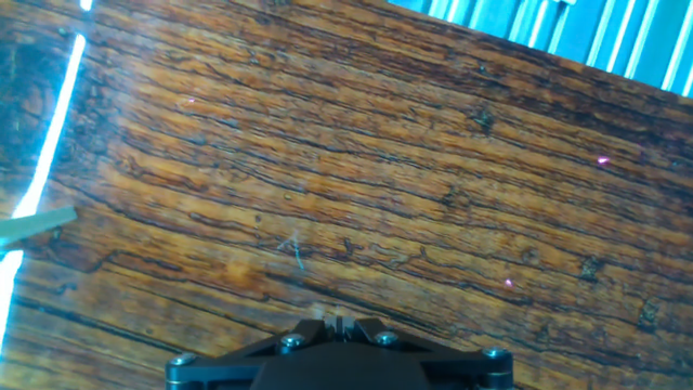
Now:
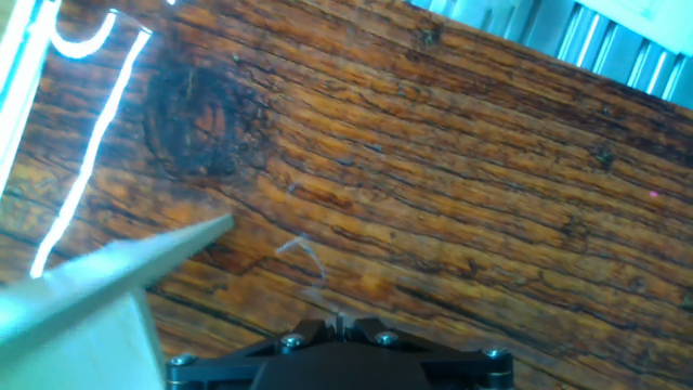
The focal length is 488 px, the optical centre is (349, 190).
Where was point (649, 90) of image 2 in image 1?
[530, 43]
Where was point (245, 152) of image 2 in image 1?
[81, 135]
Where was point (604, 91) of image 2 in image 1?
[480, 47]
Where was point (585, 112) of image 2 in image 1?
[459, 71]
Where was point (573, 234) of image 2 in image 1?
[454, 205]
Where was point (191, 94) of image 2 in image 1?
[14, 75]
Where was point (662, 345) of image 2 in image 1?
[562, 319]
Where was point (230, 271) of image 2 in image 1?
[78, 268]
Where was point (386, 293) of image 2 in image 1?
[254, 281]
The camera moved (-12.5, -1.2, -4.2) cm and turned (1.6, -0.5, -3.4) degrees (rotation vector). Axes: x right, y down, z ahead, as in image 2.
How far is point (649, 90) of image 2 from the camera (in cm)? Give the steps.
In image 1: (530, 43)
Lens distortion: small
Corrected for the turn = (530, 43) rotated by (-1.6, 0.5, 3.4) degrees = (541, 68)
Parallax in x = 541 - 649 = -108 px
Pixels from centre = 541 - 349 = 192 px
Depth = (focal length * move right - pixels from centre * move ahead) / parallax = (488 * (-12.5) - 192 * (-4.2)) / (-108) = (-6100 - (-806.4)) / (-108) = -5293.6 / (-108) = 49.0 cm
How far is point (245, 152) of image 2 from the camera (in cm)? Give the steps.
In image 1: (81, 135)
Lens distortion: small
Corrected for the turn = (81, 135) rotated by (-1.6, 0.5, 3.4) degrees = (91, 133)
Parallax in x = 91 - 245 = -154 px
Pixels from centre = 91 - 349 = -258 px
Depth = (focal length * move right - pixels from centre * move ahead) / parallax = (488 * (-12.5) - (-258) * (-4.2)) / (-154) = (-6100 - 1083.6) / (-154) = -7183.6 / (-154) = 46.6 cm
